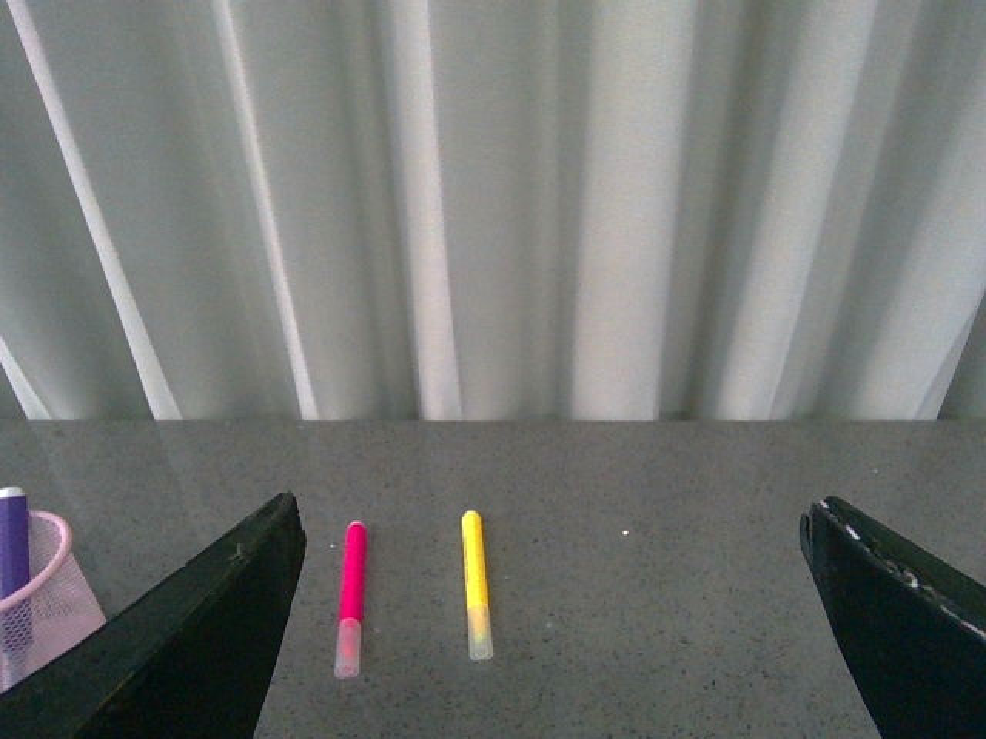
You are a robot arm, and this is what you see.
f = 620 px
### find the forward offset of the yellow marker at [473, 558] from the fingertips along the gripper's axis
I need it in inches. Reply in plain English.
For the fingertips to be even with the yellow marker at [473, 558], the arm must advance 10.1 in.

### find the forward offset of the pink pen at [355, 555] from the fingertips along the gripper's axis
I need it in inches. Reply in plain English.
For the fingertips to be even with the pink pen at [355, 555], the arm must advance 10.2 in.

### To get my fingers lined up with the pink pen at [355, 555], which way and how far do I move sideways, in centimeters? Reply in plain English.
The lateral shift required before the jaws line up with the pink pen at [355, 555] is 11.5 cm left.

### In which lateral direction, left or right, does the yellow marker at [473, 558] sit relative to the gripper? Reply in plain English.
Compared with the jaws, the yellow marker at [473, 558] is off to the left.

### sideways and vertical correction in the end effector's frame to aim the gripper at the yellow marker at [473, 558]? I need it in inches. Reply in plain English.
Aligning the claw with the yellow marker at [473, 558] in the gripper frame takes 1.0 in left and 11.1 in down.

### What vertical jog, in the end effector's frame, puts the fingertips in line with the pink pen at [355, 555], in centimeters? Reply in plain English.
In the gripper's frame, the vertical correction needed to align with the pink pen at [355, 555] is 28.1 cm down.

